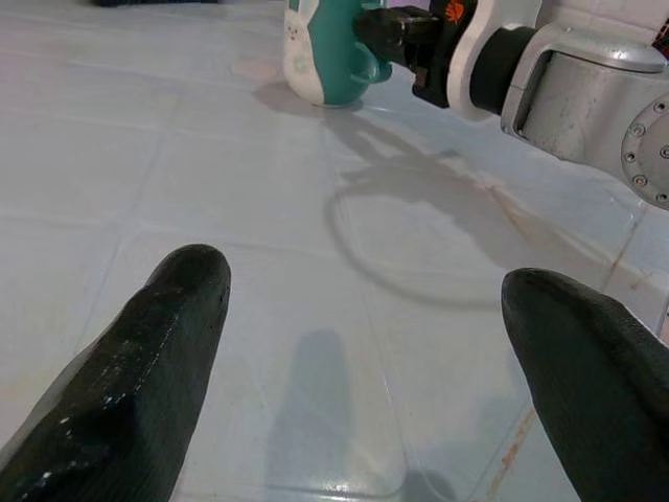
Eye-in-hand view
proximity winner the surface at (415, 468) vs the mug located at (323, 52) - The surface at (415, 468).
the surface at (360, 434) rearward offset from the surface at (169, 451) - 7.4 cm.
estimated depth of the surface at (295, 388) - 15.2 cm.
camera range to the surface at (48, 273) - 17.6 cm.
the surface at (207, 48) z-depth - 45.0 cm.
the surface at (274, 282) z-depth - 19.3 cm.
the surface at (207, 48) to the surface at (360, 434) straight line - 43.8 cm.
